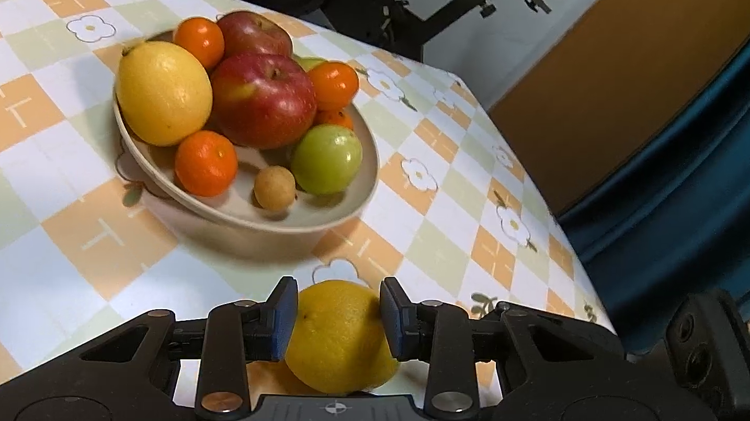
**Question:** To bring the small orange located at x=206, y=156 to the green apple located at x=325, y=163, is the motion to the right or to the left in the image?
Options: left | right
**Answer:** right

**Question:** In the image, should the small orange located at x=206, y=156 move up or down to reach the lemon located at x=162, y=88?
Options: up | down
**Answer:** up

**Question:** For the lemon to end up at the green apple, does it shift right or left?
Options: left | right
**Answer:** right

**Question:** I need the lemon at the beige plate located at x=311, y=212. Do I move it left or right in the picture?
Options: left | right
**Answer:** right

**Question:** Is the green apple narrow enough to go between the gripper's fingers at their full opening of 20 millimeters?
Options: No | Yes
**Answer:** No

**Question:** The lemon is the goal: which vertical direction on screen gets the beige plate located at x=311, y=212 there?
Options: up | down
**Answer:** up

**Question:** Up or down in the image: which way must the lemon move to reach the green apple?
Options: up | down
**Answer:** down

